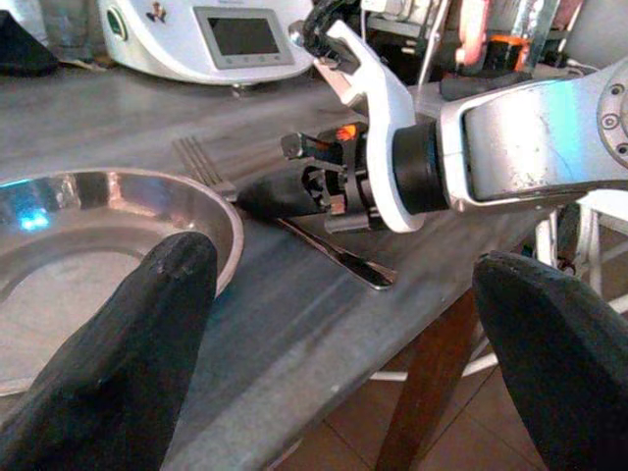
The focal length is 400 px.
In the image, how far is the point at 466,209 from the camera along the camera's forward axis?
179mm

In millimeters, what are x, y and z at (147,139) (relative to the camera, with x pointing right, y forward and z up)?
(-155, 364, 88)

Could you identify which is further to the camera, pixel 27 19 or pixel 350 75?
pixel 27 19

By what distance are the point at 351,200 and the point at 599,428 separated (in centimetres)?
15.3

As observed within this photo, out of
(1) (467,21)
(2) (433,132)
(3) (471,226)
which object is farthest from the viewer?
(1) (467,21)

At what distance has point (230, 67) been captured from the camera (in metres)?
0.490

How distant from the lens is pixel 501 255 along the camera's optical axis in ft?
0.307

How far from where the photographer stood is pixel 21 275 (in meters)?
0.197

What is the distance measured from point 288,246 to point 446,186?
0.331 ft

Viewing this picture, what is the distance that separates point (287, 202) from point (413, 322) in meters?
0.099

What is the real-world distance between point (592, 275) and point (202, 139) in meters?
0.918

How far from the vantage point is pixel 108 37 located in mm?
513

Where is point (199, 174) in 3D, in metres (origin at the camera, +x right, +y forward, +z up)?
(-0.092, 0.314, 0.048)

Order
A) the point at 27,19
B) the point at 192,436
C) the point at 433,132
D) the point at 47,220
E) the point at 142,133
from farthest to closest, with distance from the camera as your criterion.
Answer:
the point at 27,19 > the point at 142,133 > the point at 47,220 > the point at 433,132 > the point at 192,436

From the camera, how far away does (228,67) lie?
48.8 cm

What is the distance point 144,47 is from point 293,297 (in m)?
0.395

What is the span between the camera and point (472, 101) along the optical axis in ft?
0.569

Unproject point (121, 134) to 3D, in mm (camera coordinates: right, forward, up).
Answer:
(-182, 370, 94)

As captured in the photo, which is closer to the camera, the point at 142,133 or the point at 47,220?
the point at 47,220

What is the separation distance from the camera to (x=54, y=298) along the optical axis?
189 mm

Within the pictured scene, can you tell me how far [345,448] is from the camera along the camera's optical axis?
2.789 feet

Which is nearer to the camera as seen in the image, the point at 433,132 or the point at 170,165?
the point at 433,132
